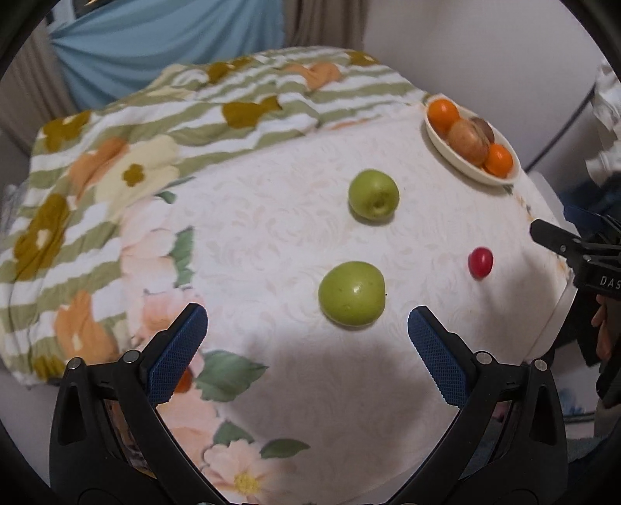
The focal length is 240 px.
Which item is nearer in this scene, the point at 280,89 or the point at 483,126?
the point at 483,126

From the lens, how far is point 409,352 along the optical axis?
18.9 centimetres

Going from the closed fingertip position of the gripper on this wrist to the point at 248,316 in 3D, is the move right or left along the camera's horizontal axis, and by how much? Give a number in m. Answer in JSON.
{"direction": "left", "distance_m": 0.055}

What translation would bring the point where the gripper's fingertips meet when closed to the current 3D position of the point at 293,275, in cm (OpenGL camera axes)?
(-1.4, 0.0, -9.4)

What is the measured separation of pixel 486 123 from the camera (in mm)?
309

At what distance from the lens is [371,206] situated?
0.23m

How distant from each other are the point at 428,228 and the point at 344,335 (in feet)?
0.51

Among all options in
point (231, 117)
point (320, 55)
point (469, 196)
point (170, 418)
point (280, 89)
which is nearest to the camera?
point (170, 418)

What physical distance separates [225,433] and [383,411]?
143 millimetres

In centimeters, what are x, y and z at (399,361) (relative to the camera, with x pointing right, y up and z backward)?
(8.2, -11.2, -18.6)

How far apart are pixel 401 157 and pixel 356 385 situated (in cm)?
28.9

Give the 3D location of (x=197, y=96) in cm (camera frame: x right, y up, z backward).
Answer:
(-43.5, 54.9, -73.9)

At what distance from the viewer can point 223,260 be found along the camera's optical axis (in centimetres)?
22.9

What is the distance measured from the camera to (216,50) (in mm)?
980

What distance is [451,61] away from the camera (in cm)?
66.3

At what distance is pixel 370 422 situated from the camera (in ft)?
0.52

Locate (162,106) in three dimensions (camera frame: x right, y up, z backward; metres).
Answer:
(-0.497, 0.447, -0.610)

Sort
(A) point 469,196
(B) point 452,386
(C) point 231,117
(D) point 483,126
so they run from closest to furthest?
(B) point 452,386 → (A) point 469,196 → (D) point 483,126 → (C) point 231,117

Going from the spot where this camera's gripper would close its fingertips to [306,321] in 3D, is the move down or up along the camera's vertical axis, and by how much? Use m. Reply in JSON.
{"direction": "down", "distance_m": 0.040}

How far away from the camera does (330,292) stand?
177 mm

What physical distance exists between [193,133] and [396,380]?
695 mm

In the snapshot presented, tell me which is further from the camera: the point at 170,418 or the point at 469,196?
the point at 469,196

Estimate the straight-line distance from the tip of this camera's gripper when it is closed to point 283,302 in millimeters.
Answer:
88

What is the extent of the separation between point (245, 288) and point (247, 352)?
0.200 ft

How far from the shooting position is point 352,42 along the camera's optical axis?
3.488ft

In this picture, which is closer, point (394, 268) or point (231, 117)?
point (394, 268)

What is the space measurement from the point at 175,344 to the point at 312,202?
215 mm
